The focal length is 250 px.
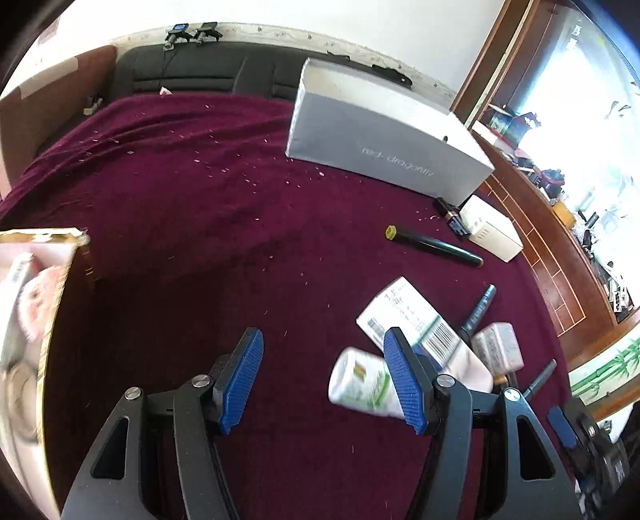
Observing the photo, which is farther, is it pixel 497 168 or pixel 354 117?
pixel 497 168

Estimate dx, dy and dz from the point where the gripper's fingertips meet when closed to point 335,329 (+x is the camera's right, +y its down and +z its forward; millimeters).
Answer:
(10, 6, 38)

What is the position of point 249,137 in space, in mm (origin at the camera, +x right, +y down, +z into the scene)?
(-98, -183, 289)

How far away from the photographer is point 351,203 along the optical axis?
26.4cm

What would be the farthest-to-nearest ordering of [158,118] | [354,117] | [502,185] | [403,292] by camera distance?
[502,185]
[158,118]
[354,117]
[403,292]

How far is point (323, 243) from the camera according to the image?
0.21m

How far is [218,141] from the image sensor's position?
26.4cm

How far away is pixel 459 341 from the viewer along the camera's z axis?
0.496ft

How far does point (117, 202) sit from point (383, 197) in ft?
0.99

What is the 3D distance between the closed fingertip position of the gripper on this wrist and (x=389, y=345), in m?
0.04

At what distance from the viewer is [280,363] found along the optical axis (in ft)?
0.47

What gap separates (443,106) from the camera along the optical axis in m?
1.26

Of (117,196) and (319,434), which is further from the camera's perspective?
(117,196)

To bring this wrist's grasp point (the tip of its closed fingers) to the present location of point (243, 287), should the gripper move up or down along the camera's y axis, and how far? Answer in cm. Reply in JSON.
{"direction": "up", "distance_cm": 2.3}

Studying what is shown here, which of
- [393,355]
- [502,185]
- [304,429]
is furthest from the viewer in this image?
[502,185]

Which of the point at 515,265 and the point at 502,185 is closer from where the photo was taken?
the point at 515,265

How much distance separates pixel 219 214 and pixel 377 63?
1525 millimetres

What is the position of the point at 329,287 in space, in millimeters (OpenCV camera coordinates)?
(6, 12, 188)

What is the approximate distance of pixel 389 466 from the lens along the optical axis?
0.12 metres

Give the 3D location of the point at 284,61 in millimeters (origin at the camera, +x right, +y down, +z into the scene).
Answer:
(-182, -1041, 882)

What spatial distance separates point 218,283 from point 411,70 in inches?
66.64

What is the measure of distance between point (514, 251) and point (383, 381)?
0.34m

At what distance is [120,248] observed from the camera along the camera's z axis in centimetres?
14.7

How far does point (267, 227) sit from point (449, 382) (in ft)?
0.59

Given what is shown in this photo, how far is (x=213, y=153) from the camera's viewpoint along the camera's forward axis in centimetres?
24.8

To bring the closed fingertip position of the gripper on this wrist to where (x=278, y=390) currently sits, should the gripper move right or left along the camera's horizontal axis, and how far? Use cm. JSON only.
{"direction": "left", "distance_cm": 2.5}

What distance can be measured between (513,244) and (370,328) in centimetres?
30.5
